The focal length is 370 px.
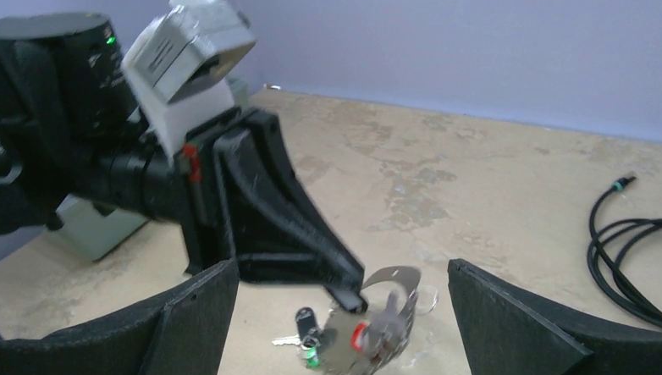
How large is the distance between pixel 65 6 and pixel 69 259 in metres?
0.433

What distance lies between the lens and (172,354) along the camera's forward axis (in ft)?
0.302

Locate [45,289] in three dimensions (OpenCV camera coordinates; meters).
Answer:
(-0.419, 0.149, 0.552)

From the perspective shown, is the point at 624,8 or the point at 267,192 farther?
the point at 624,8

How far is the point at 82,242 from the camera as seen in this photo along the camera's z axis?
541 millimetres

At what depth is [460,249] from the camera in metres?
0.456

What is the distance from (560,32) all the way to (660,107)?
18.8 cm

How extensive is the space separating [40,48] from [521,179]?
0.550m

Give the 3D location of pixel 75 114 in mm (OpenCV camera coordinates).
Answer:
(-141, -40, 208)

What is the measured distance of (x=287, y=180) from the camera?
227 millimetres

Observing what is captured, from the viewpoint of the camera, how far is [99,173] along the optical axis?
22.9 centimetres

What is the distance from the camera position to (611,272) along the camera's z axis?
1.263 ft

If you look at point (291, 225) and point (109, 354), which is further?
point (291, 225)

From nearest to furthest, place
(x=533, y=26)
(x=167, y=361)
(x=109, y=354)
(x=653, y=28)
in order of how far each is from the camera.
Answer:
(x=109, y=354)
(x=167, y=361)
(x=653, y=28)
(x=533, y=26)

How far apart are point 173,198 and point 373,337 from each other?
15.4 centimetres

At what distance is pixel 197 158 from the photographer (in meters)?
0.185

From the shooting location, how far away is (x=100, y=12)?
2.294 ft
